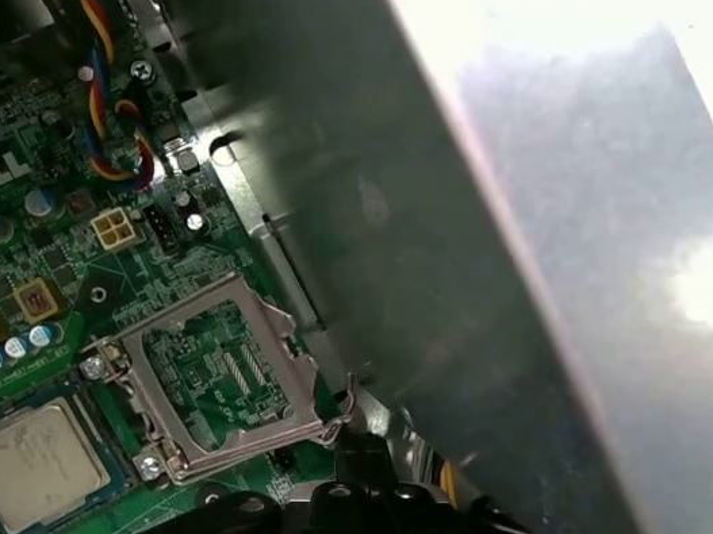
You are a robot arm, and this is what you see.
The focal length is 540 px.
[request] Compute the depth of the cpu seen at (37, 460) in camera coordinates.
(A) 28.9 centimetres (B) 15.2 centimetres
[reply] B
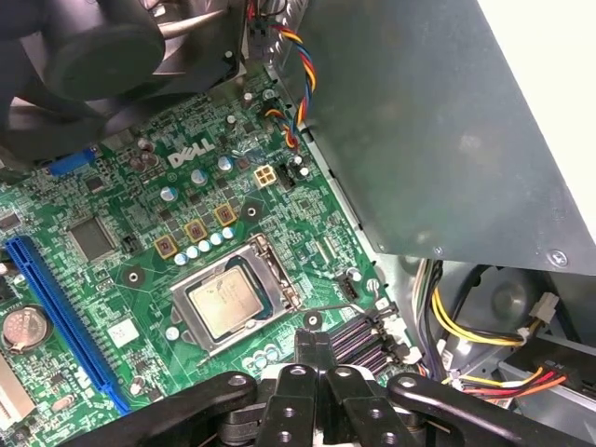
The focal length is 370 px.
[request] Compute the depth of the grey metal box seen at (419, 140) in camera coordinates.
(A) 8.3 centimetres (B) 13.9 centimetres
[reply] B
